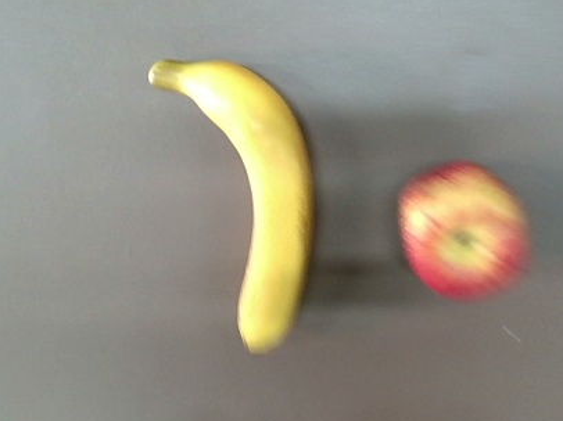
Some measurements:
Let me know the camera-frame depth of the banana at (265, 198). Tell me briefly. About 12.6 inches from the camera.
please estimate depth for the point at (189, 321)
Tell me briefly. Looks like 15.3 inches.
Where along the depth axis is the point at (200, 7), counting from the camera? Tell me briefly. 12.8 inches or so.
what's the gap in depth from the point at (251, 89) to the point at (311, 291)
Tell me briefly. 2.1 inches behind.
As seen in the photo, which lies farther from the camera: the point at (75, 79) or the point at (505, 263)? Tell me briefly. It's the point at (75, 79).
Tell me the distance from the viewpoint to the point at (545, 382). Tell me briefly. 13.8 inches, roughly.
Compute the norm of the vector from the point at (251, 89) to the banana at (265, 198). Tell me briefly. I'd say 2.5 inches.
